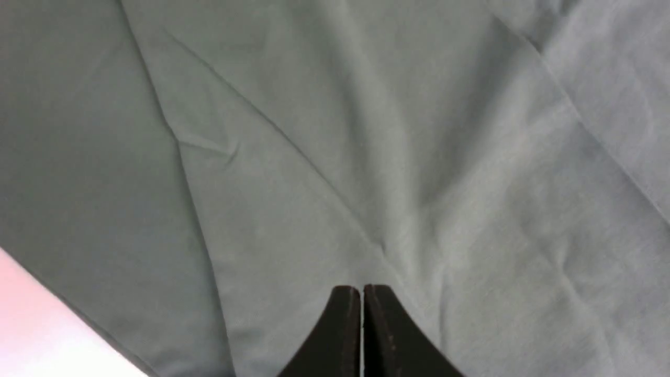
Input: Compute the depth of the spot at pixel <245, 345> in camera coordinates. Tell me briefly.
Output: Close to 20.7 centimetres.
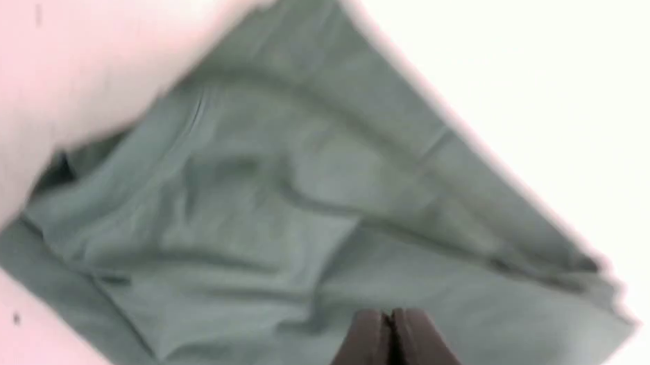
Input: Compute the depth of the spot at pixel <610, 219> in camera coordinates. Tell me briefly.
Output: Close to 44.1 centimetres.
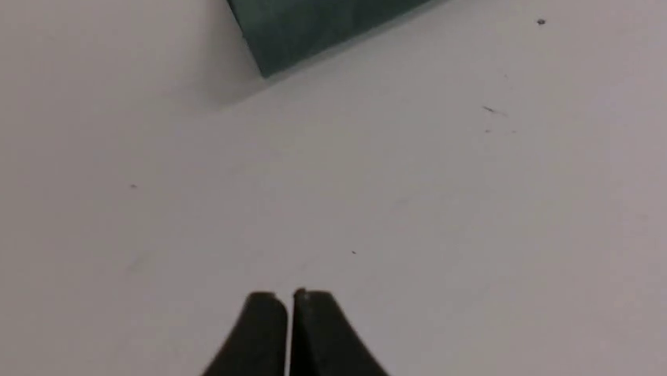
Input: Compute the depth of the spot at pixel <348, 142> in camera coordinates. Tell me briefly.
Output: Close to 42.5 centimetres.
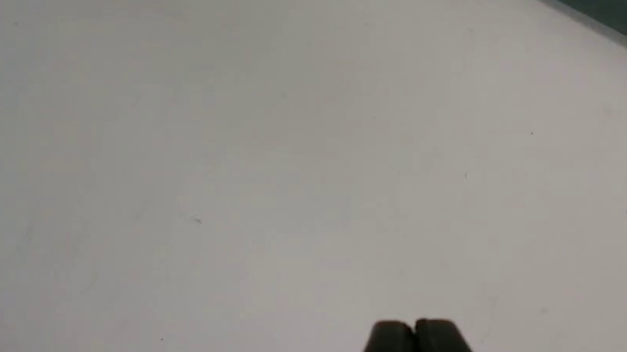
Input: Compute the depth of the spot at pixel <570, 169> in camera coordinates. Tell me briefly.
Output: Close to 32.6 centimetres.
